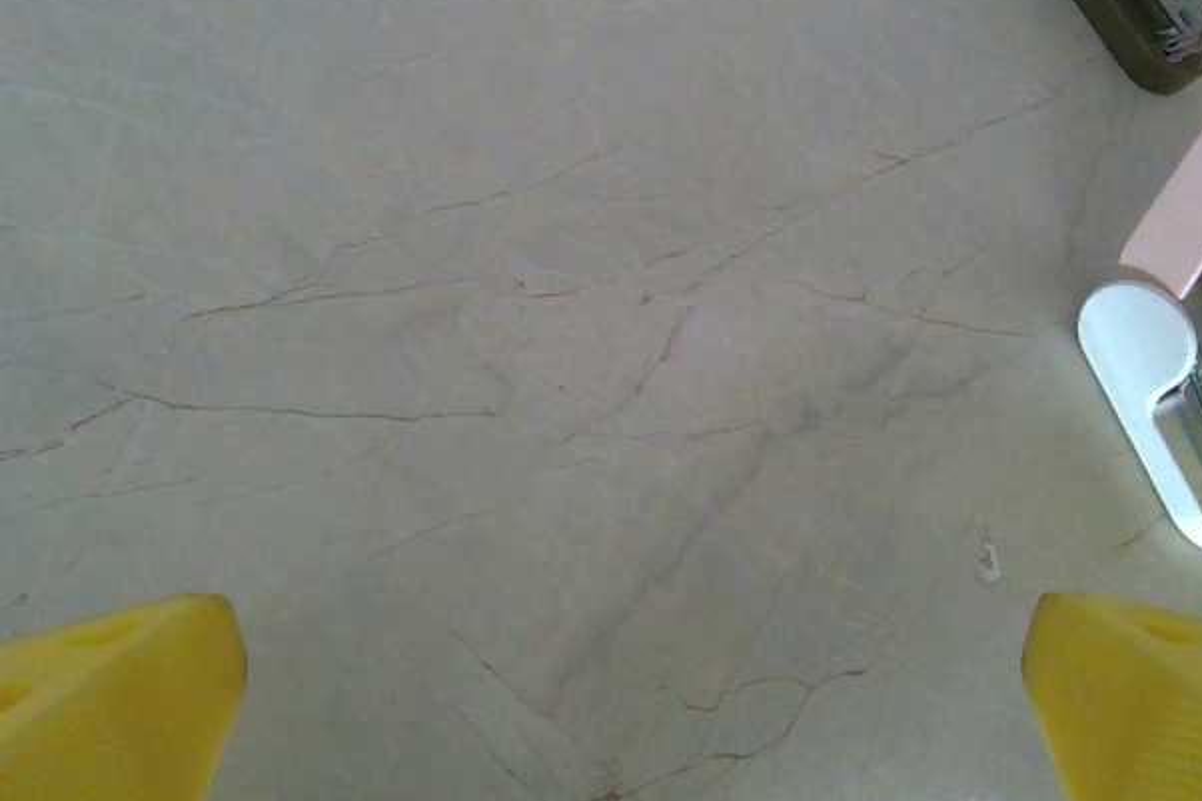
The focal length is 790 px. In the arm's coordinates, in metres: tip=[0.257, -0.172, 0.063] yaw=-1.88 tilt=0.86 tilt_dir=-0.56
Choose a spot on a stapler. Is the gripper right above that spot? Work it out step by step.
Stapler: pixel (1183, 356)
Where the gripper would land: (557, 638)
Gap right in the picture ≈ 0.127 m
Gap up in the picture ≈ 0.054 m
Picture right, in the arm's axes = (cos(yaw), sin(yaw)) = (cos(-1.88), sin(-1.88)) = (-0.304, -0.953)
Picture up, in the arm's axes = (-sin(yaw), cos(yaw)) = (0.953, -0.304)
Move = gap right × picture right + gap up × picture up = 0.127 × (-0.304, -0.953) + 0.054 × (0.953, -0.304) = (0.013, -0.137) m
Goal = tip + move = (0.257, -0.172) + (0.013, -0.137) = (0.270, -0.309) m
Length of the move = √(0.013² + (-0.137)²) = 0.138 m
Lined up (within 0.02 m)? 0.138 ≥ 0.02, so no
